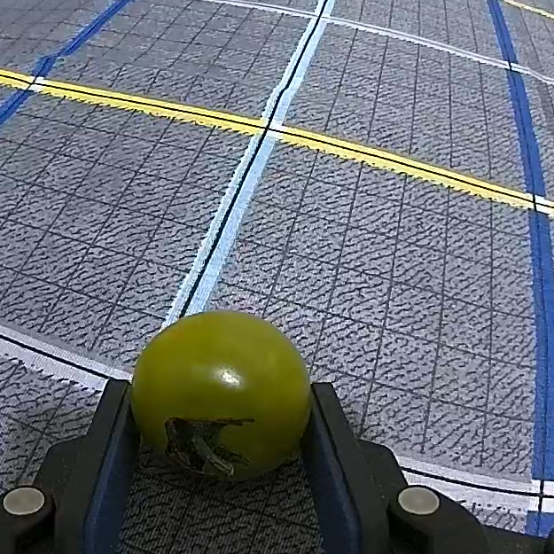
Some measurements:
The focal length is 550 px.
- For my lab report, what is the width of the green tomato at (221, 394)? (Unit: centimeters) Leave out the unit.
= 3.6
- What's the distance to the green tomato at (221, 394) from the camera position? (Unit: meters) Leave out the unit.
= 0.099
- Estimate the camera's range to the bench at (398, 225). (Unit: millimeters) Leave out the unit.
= 166
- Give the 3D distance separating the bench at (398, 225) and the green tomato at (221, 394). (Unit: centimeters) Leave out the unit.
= 9.5
